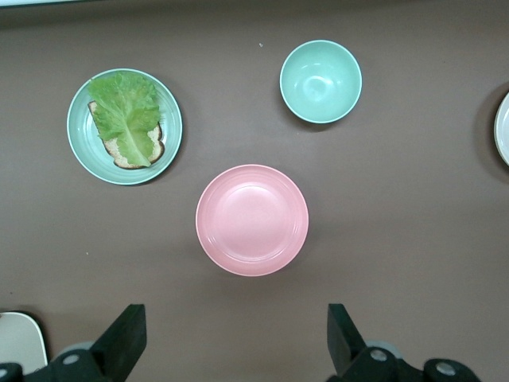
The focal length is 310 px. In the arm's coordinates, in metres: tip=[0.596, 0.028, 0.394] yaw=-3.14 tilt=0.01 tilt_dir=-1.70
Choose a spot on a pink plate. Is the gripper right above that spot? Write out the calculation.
Pink plate: pixel (251, 211)
Spot straight below the gripper: (251, 210)
Offset right in the picture ≈ 0.001 m
Offset up in the picture ≈ -0.001 m
Picture right, in the arm's axes = (cos(yaw), sin(yaw)) = (cos(-3.14), sin(-3.14)) = (-1.000, -0.002)
Picture up, in the arm's axes = (-sin(yaw), cos(yaw)) = (0.002, -1.000)
Move = offset right × picture right + offset up × picture up = 0.001 × (-1.000, -0.002) + (-0.001) × (0.002, -1.000) = (-0.001, 0.001) m
Goal = tip + move = (0.596, 0.028) + (-0.001, 0.001) = (0.595, 0.029) m
Distance to move = √((-0.001)² + 0.001²) = 0.001 m
Lined up (within 0.02 m)? 0.001 < 0.02, so yes
